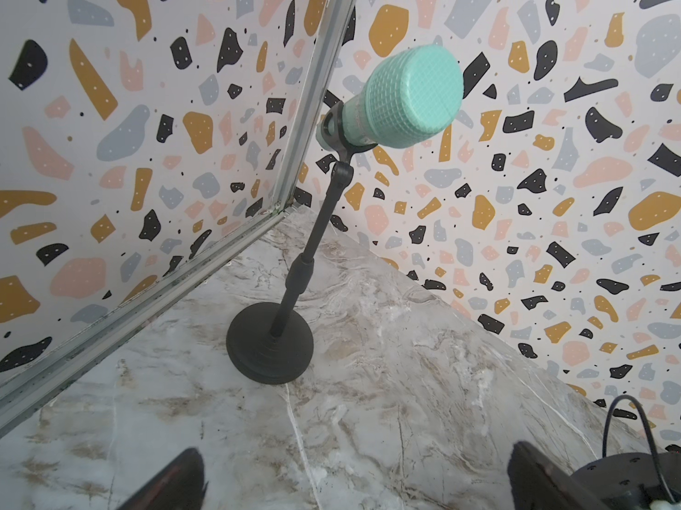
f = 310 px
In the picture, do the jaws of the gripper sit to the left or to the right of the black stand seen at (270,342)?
right
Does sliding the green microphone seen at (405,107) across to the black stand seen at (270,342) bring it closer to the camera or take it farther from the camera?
farther
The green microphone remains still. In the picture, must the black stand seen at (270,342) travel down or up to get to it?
up
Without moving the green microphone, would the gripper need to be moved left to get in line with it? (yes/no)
no
